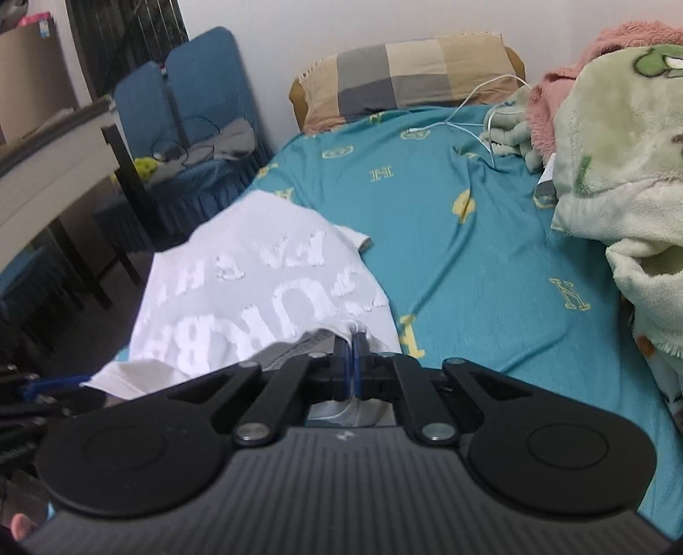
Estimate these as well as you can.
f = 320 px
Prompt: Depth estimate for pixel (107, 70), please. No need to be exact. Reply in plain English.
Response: Pixel (107, 70) has a depth from the camera of 117 cm.

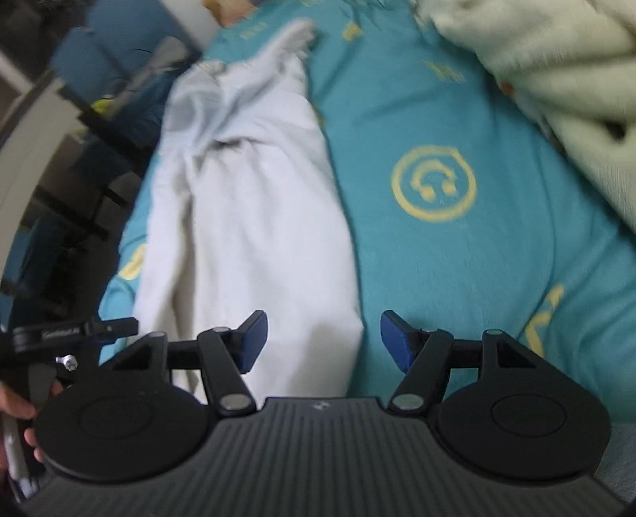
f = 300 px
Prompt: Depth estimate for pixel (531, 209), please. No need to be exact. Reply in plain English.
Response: Pixel (531, 209) has a depth from the camera of 19 cm.

